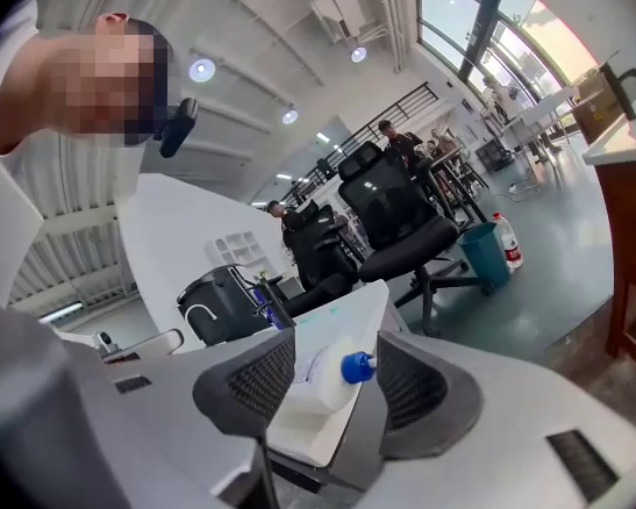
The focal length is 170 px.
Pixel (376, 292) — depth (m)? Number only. 0.44
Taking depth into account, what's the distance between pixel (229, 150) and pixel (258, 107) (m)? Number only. 1.91
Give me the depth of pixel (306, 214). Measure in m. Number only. 1.54
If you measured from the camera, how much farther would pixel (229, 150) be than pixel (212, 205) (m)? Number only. 2.37
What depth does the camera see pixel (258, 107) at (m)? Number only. 4.90
